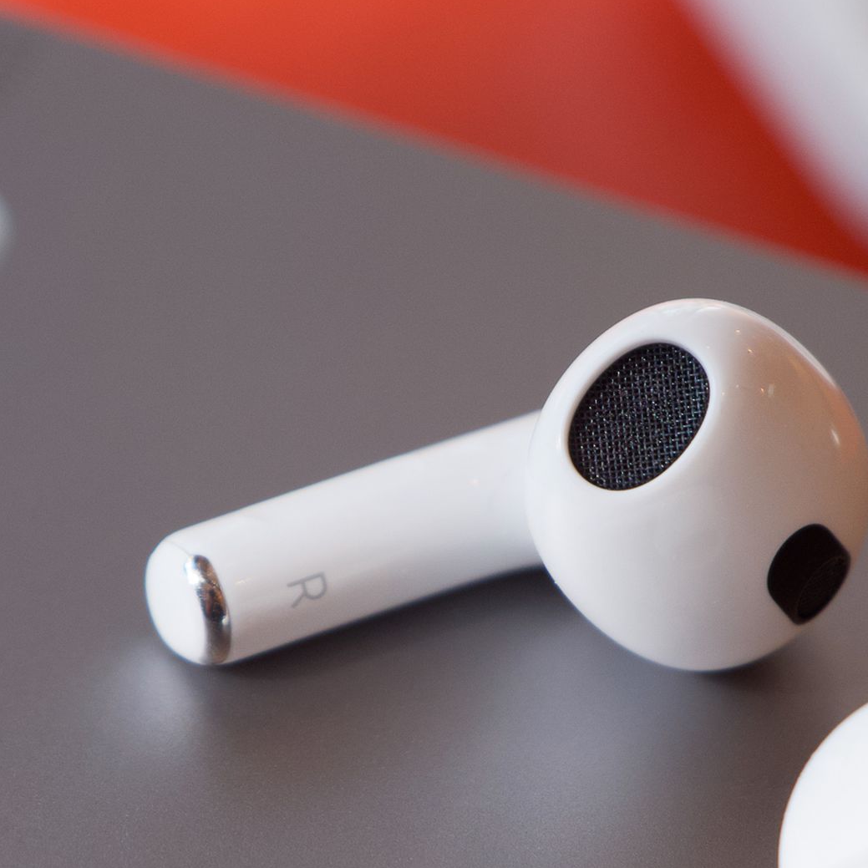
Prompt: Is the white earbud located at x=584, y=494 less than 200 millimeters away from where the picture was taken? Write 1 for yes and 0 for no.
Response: 1

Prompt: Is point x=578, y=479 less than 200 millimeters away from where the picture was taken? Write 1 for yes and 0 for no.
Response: 1

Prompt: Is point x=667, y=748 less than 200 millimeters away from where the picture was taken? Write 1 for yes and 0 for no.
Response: 1

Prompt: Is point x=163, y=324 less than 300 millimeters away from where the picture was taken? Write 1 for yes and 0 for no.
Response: 1

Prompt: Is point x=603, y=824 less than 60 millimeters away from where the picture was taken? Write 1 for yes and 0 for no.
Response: 0

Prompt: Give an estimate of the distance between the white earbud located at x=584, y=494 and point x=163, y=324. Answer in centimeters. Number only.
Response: 2.8

